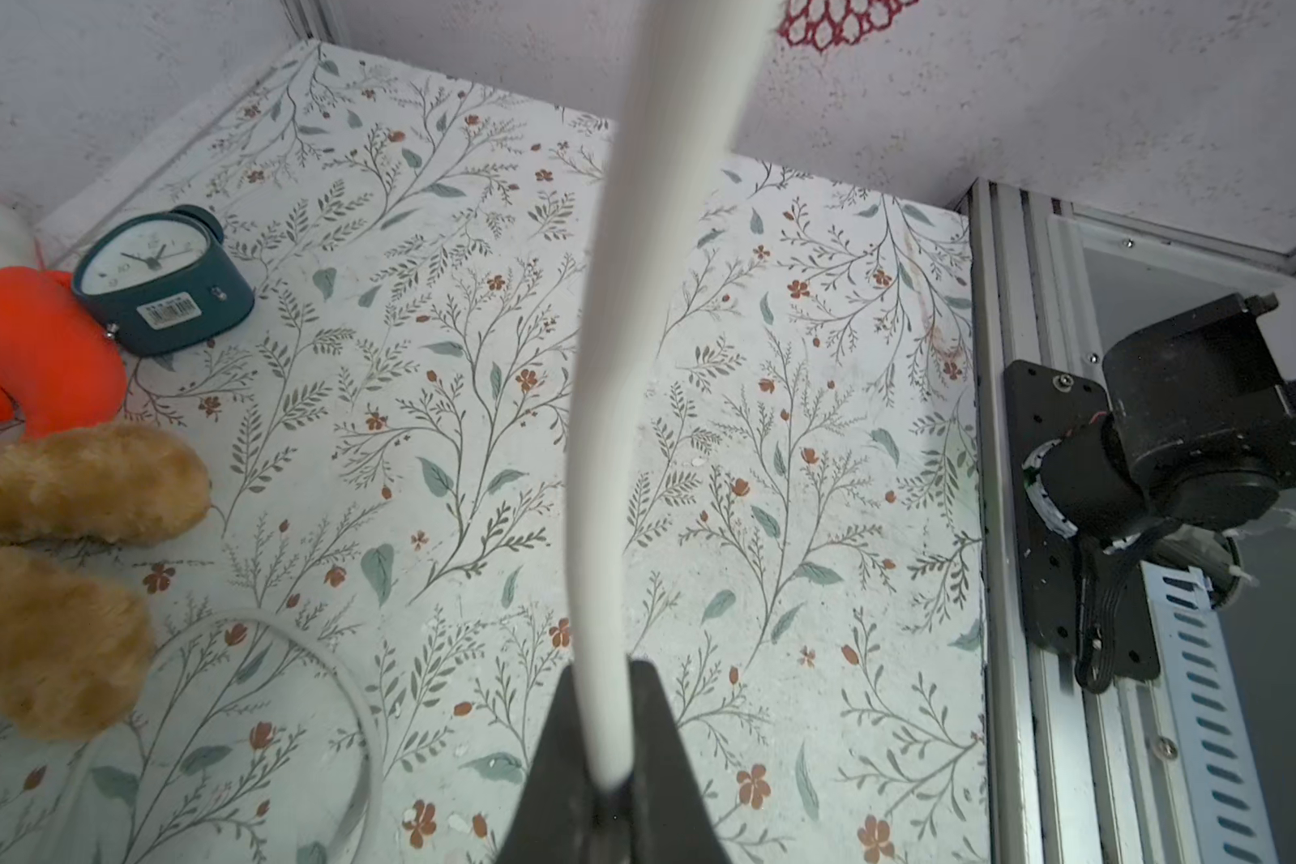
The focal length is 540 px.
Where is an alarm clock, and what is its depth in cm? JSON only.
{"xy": [160, 287], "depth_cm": 35.5}
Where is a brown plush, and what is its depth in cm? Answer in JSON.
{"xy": [30, 631], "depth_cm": 24.9}
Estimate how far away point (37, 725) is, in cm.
24.9
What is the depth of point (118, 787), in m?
0.268
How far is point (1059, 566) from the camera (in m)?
0.343
